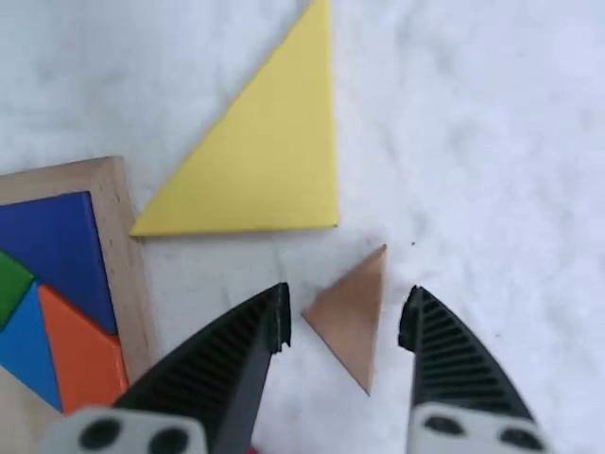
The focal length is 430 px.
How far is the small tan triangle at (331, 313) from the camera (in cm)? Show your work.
Actual size ~ 2.3 cm
Endpoints: (305, 310), (378, 319)
Size in the image = sqrt((378 - 305)**2 + (319 - 310)**2) = 74 px
Depth = focal length * actual size / size in the image = 430 * 2.3 / 74 = 13.4 cm
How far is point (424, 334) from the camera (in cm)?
10.2
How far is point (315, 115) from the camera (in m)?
0.128
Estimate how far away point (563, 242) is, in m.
0.127
